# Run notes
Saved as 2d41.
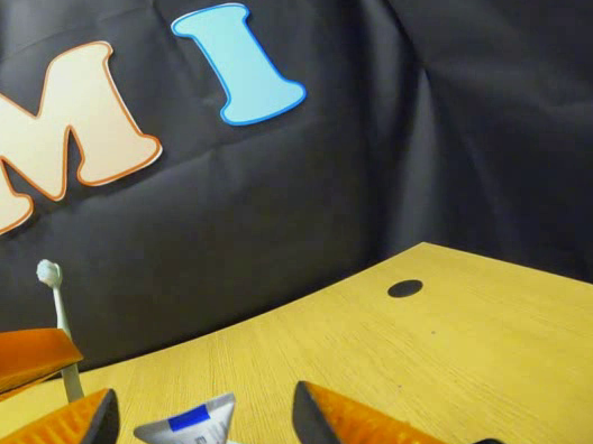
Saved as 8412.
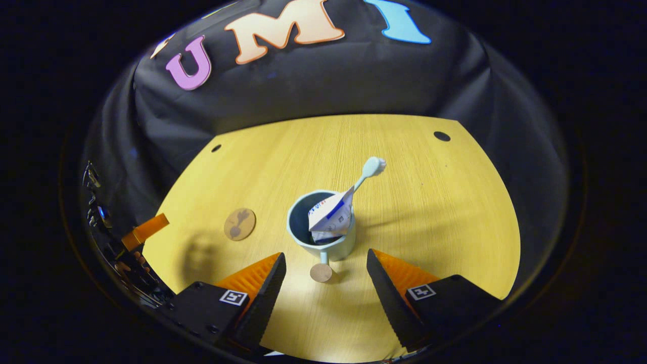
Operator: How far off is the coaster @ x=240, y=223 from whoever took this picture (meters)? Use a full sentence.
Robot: The camera depth at the coaster @ x=240, y=223 is 0.28 metres.
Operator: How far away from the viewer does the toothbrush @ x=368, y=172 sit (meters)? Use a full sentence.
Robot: The estimated depth of the toothbrush @ x=368, y=172 from the camera is 0.13 metres.
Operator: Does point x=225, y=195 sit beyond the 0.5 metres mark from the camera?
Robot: No.
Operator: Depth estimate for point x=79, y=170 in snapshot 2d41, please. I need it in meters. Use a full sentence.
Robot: In camera coordinates, point x=79, y=170 in snapshot 2d41 has a depth of 0.56 metres.
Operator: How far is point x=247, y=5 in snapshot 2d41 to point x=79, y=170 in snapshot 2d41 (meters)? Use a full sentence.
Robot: Going straight from point x=247, y=5 in snapshot 2d41 to point x=79, y=170 in snapshot 2d41 covers 0.56 metres.
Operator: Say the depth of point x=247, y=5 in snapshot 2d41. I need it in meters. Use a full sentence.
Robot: The distance between the camera and point x=247, y=5 in snapshot 2d41 comes out to 0.68 metres.
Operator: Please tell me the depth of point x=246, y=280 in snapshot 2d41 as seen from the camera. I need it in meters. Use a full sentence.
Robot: The distance from the camera to point x=246, y=280 in snapshot 2d41 is 0.61 metres.
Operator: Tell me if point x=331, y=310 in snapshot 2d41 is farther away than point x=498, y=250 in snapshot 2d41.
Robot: No.
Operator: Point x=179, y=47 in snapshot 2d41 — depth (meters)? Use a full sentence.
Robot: From the lens, point x=179, y=47 in snapshot 2d41 is about 0.64 metres away.
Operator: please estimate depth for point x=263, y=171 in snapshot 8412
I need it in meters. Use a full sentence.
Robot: Looking through the camera, point x=263, y=171 in snapshot 8412 is about 0.38 metres away.
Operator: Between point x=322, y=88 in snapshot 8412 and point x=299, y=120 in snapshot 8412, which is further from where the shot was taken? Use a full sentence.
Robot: Seen from the camera, of point x=299, y=120 in snapshot 8412 and point x=322, y=88 in snapshot 8412 the further one is point x=299, y=120 in snapshot 8412.
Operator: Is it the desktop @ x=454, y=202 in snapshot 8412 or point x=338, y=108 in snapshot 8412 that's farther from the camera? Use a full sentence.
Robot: Measured from the camera, the farther of the desktop @ x=454, y=202 in snapshot 8412 and point x=338, y=108 in snapshot 8412 is point x=338, y=108 in snapshot 8412.
